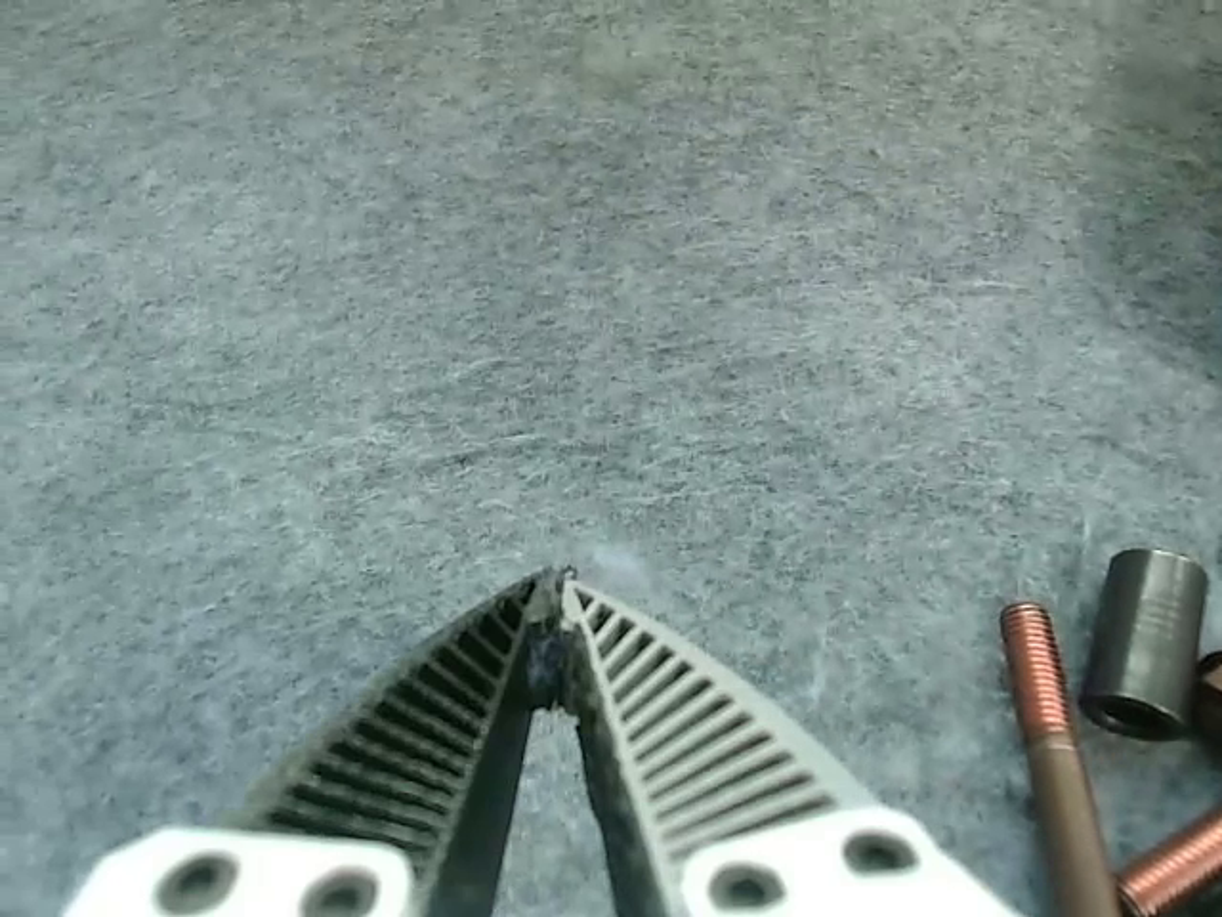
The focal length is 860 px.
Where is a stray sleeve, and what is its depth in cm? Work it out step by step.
Location: (1144, 639)
Endpoints: (1131, 738), (1167, 552)
Size in pixels = sqrt((1167 - 1131)**2 + (738 - 552)**2) = 189 px
Actual size ~ 3.7 cm
Depth = focal length * actual size / size in pixels = 860 * 3.7 / 189 = 16.8 cm
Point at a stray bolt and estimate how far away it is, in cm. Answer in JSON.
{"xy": [1047, 746], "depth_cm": 16.1}
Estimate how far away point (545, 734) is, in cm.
17.2
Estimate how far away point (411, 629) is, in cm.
18.5
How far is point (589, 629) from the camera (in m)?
0.115
